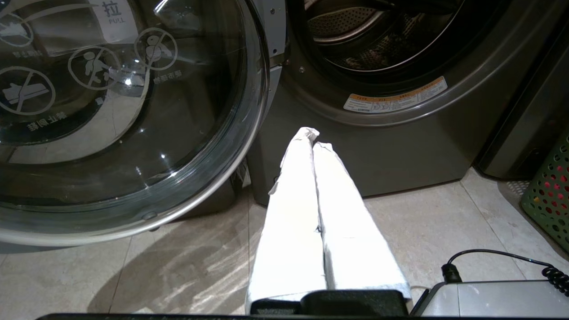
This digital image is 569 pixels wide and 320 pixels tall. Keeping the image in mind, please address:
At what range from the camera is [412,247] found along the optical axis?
2.431 feet

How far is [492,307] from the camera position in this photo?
405 millimetres

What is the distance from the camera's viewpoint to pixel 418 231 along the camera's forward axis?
2.538 ft

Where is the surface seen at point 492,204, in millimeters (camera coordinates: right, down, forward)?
(593, 127, 822)

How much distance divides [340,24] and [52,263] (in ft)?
3.69

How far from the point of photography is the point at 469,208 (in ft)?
2.68

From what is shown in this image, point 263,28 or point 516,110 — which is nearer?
point 263,28

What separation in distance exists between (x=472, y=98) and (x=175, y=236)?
0.81 meters

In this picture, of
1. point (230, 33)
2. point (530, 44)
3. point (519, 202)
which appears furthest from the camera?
point (519, 202)

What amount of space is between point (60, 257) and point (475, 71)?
1.12 metres

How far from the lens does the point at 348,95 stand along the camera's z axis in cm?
63.3

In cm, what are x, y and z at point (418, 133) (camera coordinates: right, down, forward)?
(32.0, -6.3, 69.6)

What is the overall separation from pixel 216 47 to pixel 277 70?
0.353ft

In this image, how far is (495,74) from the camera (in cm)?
61.7

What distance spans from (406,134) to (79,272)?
88.6cm

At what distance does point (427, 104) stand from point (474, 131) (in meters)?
0.18

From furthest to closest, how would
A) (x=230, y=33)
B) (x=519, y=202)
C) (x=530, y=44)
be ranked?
1. (x=519, y=202)
2. (x=530, y=44)
3. (x=230, y=33)

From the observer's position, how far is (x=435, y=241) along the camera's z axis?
75.0 centimetres

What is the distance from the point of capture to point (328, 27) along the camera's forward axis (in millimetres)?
1010

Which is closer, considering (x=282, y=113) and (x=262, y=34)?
(x=262, y=34)

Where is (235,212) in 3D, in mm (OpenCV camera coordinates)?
(-144, 152, 844)

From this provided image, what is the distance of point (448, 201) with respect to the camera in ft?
2.75
